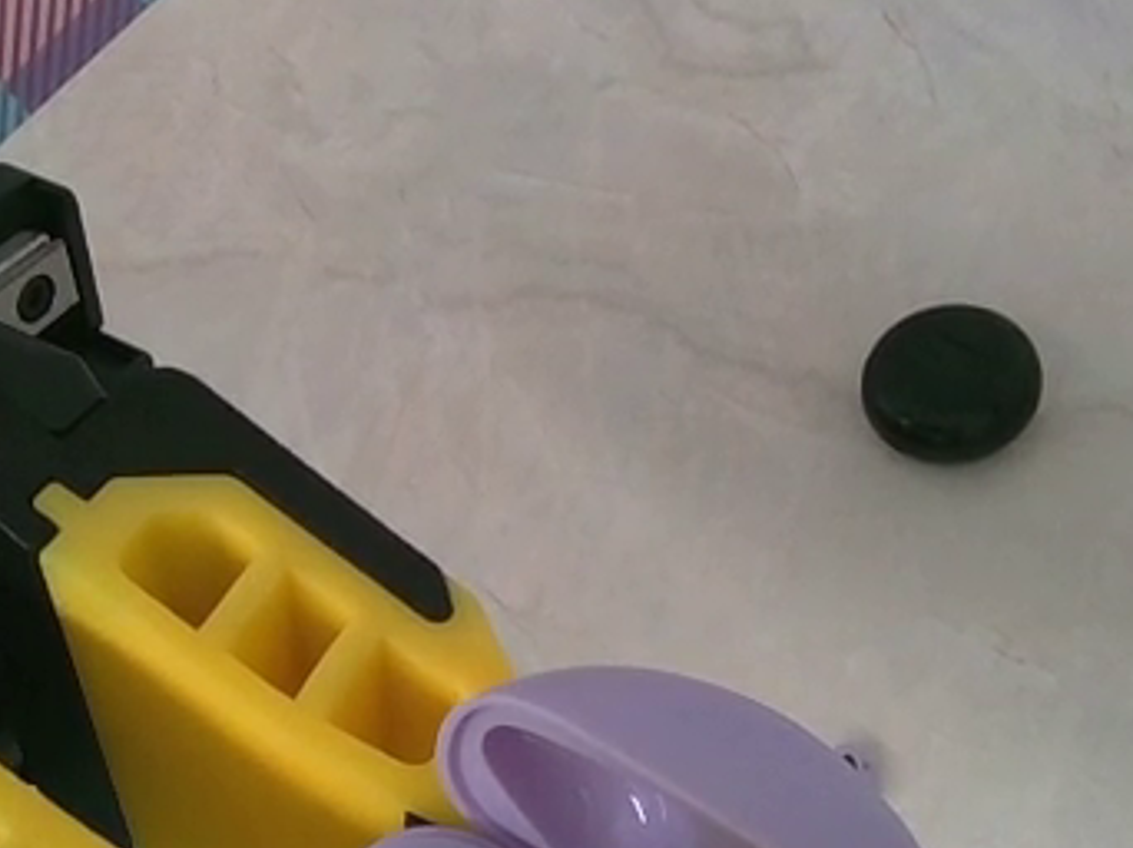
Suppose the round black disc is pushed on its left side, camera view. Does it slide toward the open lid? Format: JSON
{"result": "no"}
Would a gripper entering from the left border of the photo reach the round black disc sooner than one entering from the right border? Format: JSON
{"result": "no"}
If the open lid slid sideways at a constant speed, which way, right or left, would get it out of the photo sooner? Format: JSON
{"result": "right"}
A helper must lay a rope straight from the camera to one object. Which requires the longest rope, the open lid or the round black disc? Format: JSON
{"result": "the round black disc"}
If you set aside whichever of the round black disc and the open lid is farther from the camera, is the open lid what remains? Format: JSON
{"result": "yes"}
